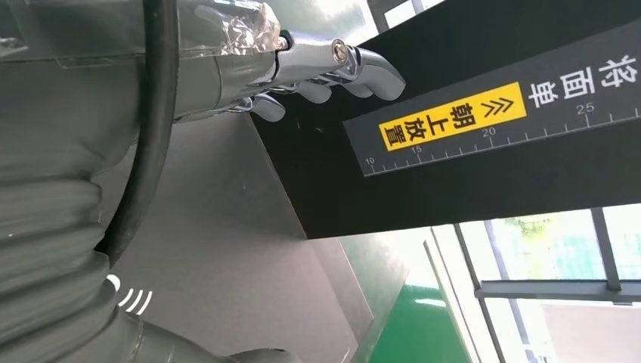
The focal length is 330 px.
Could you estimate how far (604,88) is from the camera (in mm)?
166

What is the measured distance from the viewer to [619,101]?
0.543 feet

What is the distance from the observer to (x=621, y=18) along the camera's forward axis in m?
0.153

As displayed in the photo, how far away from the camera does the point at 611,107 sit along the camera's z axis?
16.8 cm
